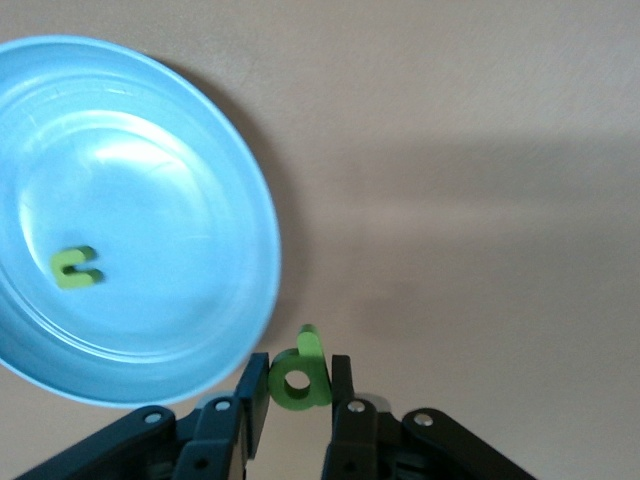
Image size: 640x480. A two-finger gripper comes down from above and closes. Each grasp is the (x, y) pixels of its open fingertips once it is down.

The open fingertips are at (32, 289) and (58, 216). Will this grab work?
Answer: No

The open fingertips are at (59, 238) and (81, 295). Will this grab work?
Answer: Yes

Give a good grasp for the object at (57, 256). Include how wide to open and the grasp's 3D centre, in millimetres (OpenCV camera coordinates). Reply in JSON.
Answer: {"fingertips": [[44, 274], [111, 258]], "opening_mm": 45, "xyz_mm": [-144, 13, 226]}

